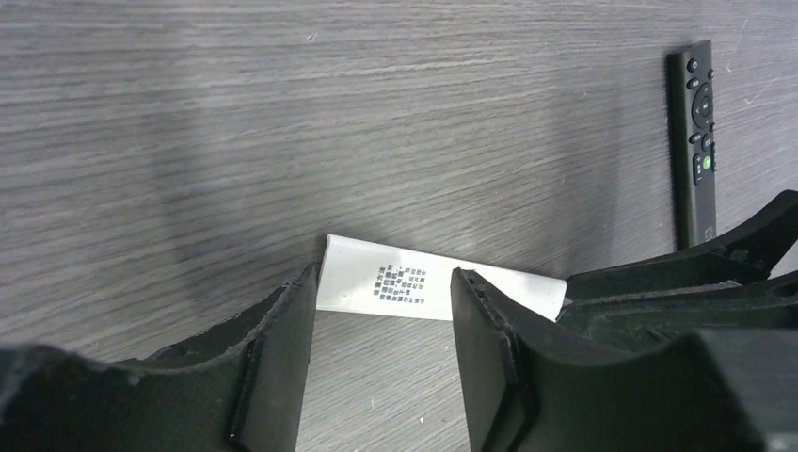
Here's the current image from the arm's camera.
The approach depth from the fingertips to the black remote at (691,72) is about 16.0 cm.
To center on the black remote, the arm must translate right.
